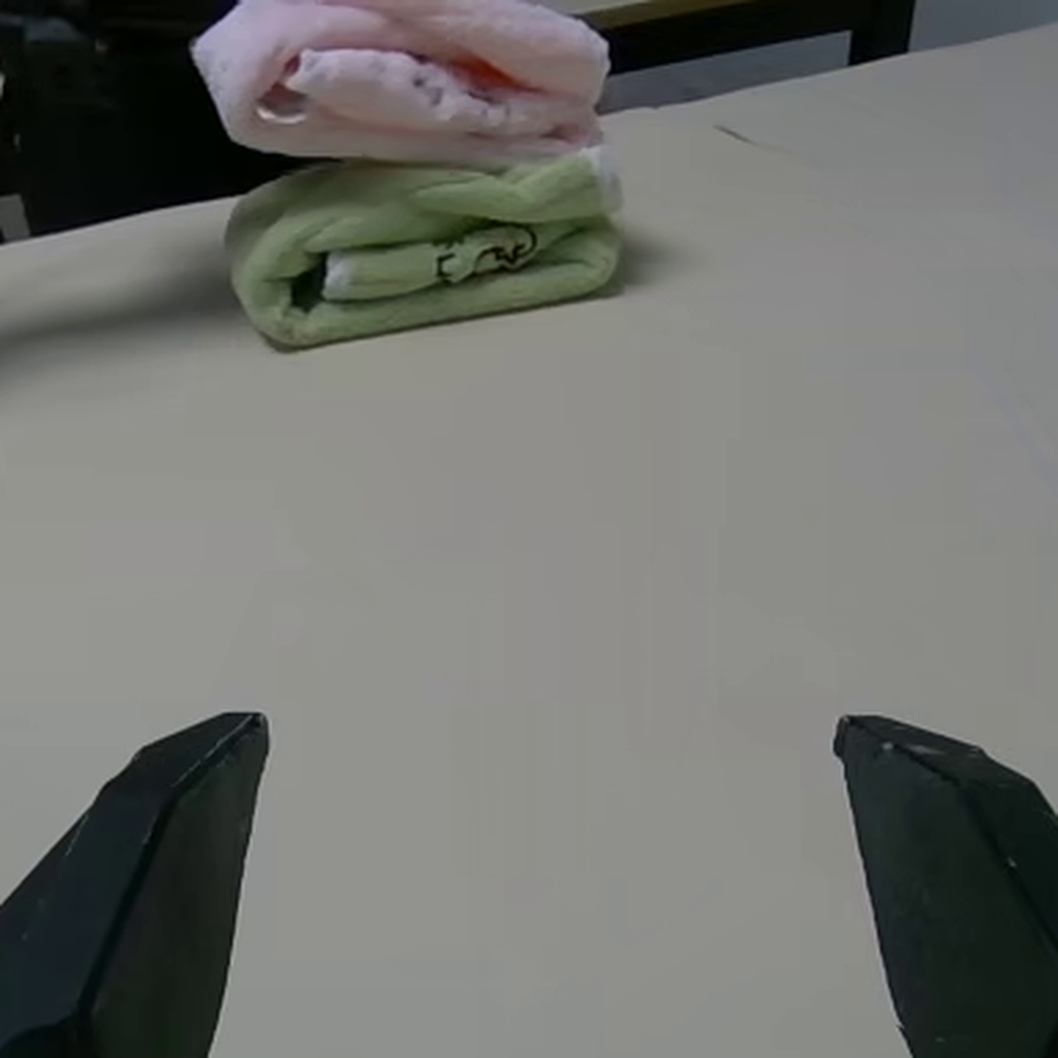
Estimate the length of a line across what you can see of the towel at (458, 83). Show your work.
Real size ≈ 15.8 cm
Opposite edges: (206, 83), (601, 83)
Size in the image = 601 − 206 = 395 px
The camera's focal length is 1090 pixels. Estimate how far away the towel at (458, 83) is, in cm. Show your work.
Distance from the camera = focal length × real size / size in the image = 1090 × 15.8 / 395 = 43.6 cm
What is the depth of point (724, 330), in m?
0.436
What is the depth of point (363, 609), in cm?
29.8
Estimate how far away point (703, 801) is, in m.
0.235
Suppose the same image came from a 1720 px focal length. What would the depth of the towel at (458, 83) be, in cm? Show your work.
Distance from the camera = focal length × real size / size in the image = 1720 × 15.8 / 395 = 68.8 cm
